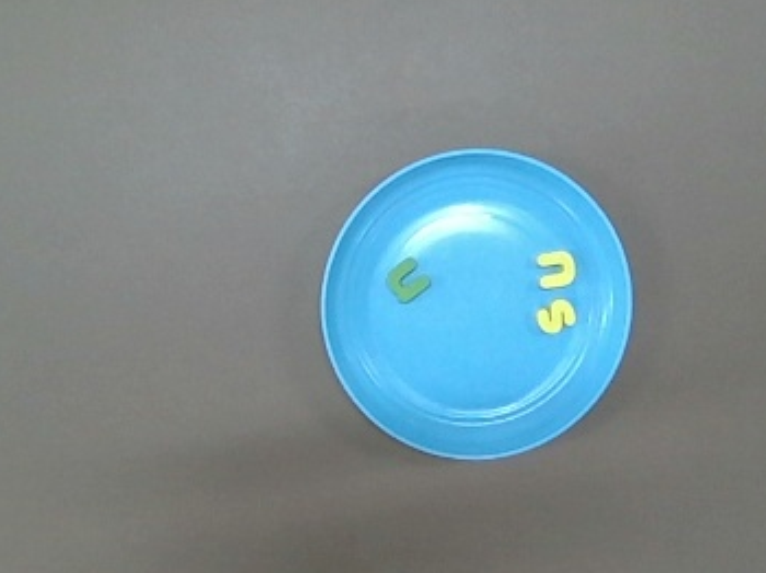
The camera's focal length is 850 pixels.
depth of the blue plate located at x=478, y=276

21.8 inches

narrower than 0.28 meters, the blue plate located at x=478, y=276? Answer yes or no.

Yes

